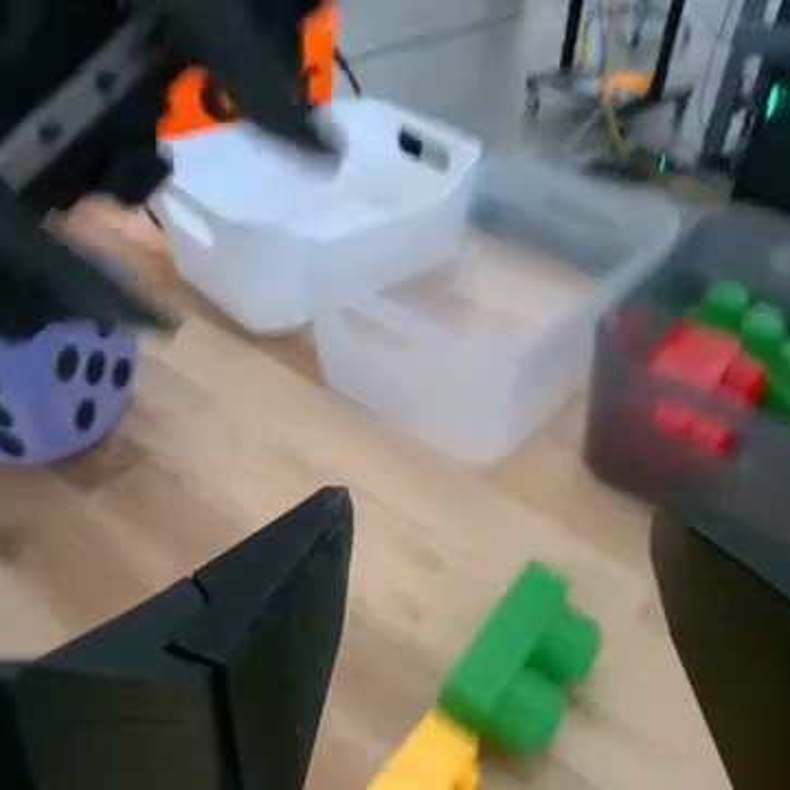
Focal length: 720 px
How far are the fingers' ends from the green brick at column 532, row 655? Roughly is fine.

About 7 in.

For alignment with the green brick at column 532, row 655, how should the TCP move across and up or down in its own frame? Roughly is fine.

1 in to the right / 5 in down.

